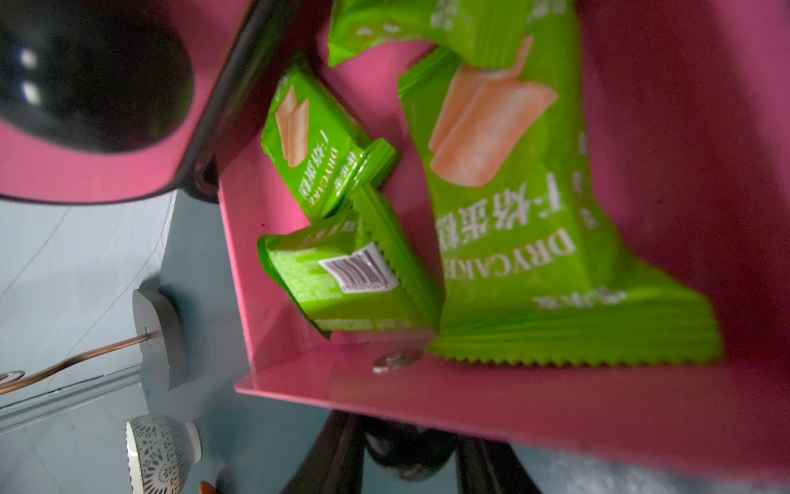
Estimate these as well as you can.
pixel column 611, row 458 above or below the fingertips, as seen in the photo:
below
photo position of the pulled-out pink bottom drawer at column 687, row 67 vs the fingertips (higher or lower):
higher
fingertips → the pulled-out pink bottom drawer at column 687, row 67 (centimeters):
11
